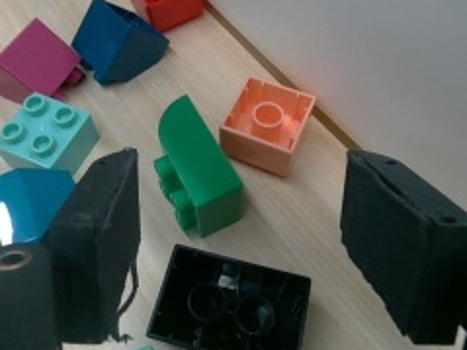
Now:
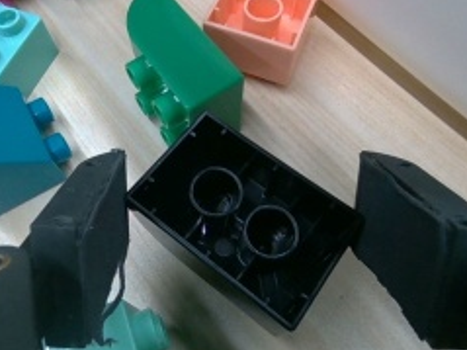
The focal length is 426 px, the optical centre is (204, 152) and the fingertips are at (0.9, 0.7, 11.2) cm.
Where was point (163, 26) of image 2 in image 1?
[187, 133]
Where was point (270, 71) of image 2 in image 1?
[273, 165]
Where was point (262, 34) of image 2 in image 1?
[266, 138]
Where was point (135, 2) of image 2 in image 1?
[167, 112]
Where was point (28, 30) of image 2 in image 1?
[79, 123]
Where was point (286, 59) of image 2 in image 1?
[285, 158]
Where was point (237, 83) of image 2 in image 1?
[237, 188]
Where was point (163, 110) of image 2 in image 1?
[177, 203]
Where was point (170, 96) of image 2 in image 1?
[185, 192]
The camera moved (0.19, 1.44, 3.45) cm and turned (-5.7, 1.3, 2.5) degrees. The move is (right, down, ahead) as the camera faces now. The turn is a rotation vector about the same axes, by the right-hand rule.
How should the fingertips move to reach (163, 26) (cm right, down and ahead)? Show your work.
Match in image 1: (187, 133)
Lens distortion: small
With the camera's turn undone = (187, 133) rotated by (5.7, -1.3, -2.5) degrees = (175, 91)
Shift in y = 91 - 26 = 65 px
Pixels from centre = 91 - 152 = -61 px
Depth = (focal length * move down - pixels from centre * move ahead) / shift = (426 * 1.44 - (-61) * 3.45) / 65 = (613.44 - (-210.45)) / 65 = 823.89 / 65 = 12.7 cm
Right of the camera = (x - centre x) * depth / focal length = (163 - 204) * 12.7 / 426 = -1.2 cm
Down from the camera = (y - centre y) * depth / focal length = (26 - 152) * 12.7 / 426 = -3.8 cm
Offset = (right, down, depth) - fingertips = (-1.2, -3.8, 12.7) - (0.9, 0.7, 11.2) = (-2.1, -4.5, 1.5) cm
If I closed now, would that point be between the fingertips? no
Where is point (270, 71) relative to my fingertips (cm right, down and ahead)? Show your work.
Match in image 1: (273, 165)
Lens distortion: small
With the camera's turn undone = (273, 165) rotated by (5.7, -1.3, -2.5) degrees = (263, 120)
Shift in y = 120 - 71 = 49 px
Pixels from centre = 120 - 152 = -32 px
Depth = (focal length * move down - pixels from centre * move ahead) / shift = (426 * 1.44 - (-32) * 3.45) / 49 = (613.44 - (-110.4)) / 49 = 723.84 / 49 = 14.8 cm
Right of the camera = (x - centre x) * depth / focal length = (270 - 204) * 14.8 / 426 = 2.3 cm
Down from the camera = (y - centre y) * depth / focal length = (71 - 152) * 14.8 / 426 = -2.8 cm
Offset = (right, down, depth) - fingertips = (2.3, -2.8, 14.8) - (0.9, 0.7, 11.2) = (1.4, -3.5, 3.6) cm
If I closed now, would that point be between the fingertips? no
